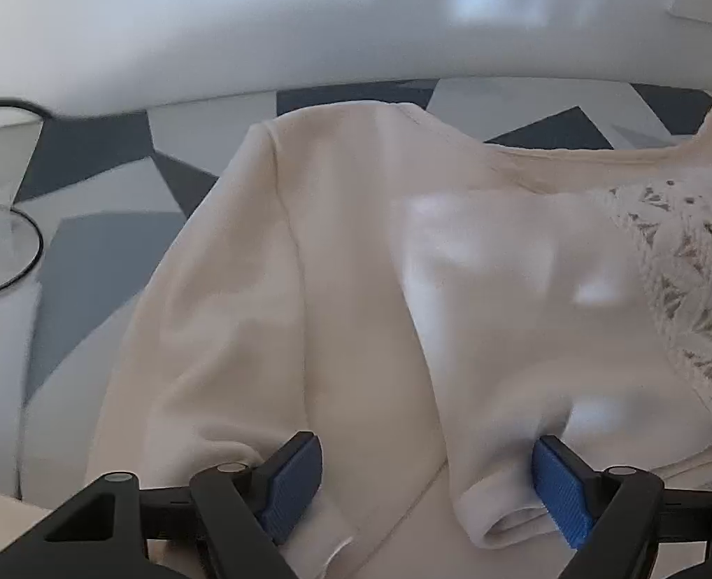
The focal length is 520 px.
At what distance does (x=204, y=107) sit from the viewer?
32.9cm

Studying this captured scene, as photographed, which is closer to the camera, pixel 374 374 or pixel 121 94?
pixel 374 374

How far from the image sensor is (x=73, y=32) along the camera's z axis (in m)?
0.285

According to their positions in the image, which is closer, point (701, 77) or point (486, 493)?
point (486, 493)

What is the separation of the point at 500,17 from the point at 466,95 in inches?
2.53

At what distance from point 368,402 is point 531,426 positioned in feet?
0.192

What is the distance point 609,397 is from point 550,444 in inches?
1.14

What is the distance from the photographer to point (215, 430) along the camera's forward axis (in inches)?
5.61

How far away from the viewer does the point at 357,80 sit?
340 millimetres

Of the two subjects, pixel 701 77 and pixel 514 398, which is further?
pixel 701 77

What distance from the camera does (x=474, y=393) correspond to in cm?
14.4

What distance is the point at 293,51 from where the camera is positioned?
322 mm

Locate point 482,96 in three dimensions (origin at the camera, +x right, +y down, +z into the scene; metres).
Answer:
(0.080, -0.127, 0.318)

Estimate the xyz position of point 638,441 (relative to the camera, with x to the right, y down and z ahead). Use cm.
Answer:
(8.6, 4.7, 13.9)

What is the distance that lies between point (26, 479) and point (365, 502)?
0.452 feet

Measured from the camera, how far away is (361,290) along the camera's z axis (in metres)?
0.200

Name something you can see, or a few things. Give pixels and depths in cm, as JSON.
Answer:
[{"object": "patterned table", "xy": [96, 188], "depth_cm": 28.3}]

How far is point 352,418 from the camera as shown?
170mm
